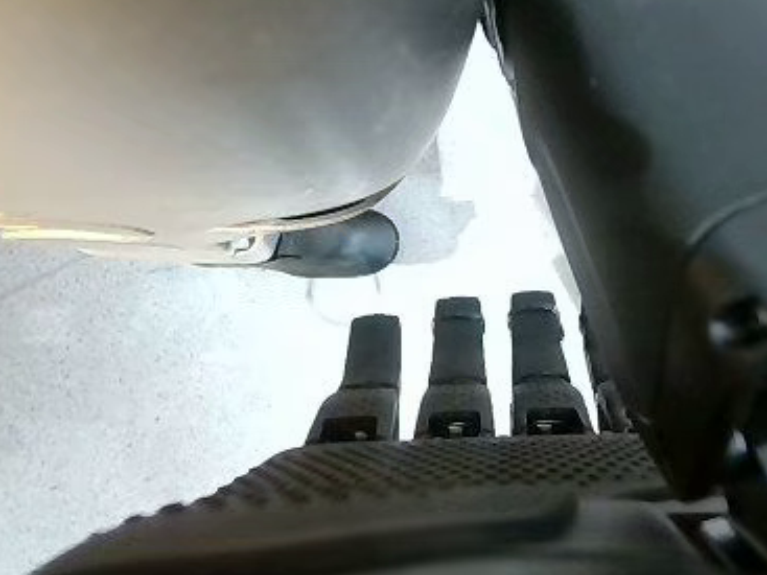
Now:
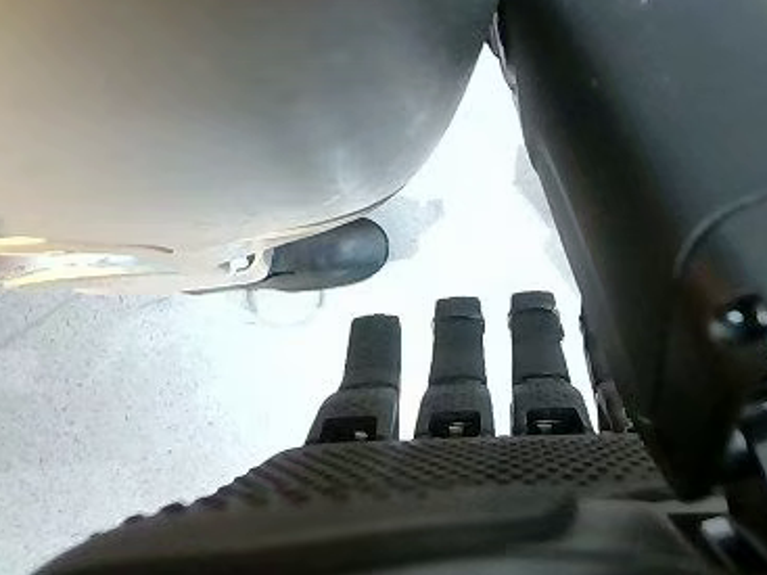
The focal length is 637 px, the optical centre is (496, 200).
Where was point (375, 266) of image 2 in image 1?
[384, 259]
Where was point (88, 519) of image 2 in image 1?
[69, 473]
